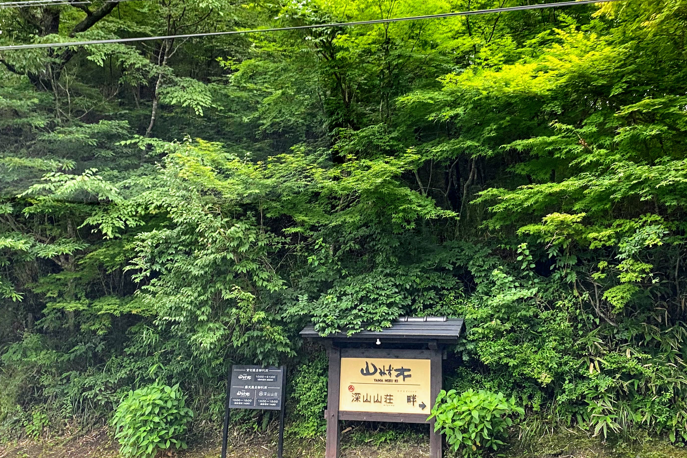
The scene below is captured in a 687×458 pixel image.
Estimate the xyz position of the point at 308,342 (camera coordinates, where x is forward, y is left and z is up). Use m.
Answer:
(7.89, 0.57, -1.87)

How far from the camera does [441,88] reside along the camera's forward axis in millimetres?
7298

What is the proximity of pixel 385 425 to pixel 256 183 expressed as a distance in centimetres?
407

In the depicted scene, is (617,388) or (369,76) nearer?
(617,388)

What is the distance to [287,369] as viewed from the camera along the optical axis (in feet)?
24.7

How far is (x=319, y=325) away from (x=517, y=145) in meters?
3.69

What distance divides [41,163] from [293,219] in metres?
4.01

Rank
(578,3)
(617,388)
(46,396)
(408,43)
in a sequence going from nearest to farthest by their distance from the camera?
(578,3) → (617,388) → (408,43) → (46,396)

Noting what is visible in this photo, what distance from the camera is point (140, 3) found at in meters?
9.38

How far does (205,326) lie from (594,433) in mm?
5517

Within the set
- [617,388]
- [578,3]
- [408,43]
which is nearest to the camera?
[578,3]

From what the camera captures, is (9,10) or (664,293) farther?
(9,10)

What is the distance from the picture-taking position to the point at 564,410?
6.34 meters

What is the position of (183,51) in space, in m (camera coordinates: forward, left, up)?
(10.04, 3.26, 3.65)

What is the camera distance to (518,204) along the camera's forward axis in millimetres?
6582

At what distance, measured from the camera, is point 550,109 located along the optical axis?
638 cm

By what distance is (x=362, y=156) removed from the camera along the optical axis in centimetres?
791

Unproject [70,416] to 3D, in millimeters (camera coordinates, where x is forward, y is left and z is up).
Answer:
(8592, 4750, -3267)

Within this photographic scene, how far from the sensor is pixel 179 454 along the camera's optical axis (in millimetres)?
7340

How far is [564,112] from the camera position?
22.0 feet

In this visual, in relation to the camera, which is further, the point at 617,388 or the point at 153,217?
the point at 153,217

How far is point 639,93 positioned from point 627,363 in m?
3.51

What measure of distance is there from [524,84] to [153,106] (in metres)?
6.69
